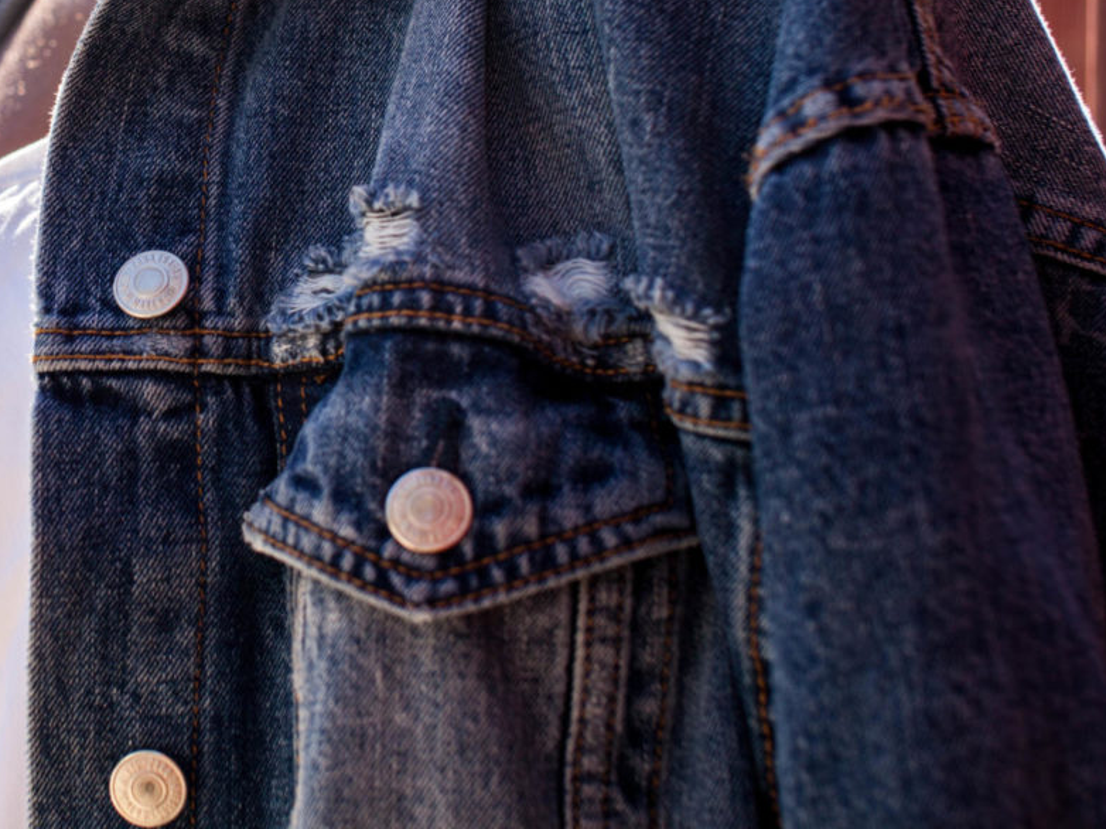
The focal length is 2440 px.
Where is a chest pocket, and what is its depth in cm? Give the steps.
Location: (473, 477)
Opposite edges: (260, 494), (676, 466)
Size in the image = √((676 − 260)² + (494 − 466)²) = 417 px
Actual size ≈ 10.5 cm
Depth = focal length × actual size / size in the image = 2440 × 10.5 / 417 = 61.4 cm
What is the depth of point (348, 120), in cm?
67.1
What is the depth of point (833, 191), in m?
0.558
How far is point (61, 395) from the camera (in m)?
0.671
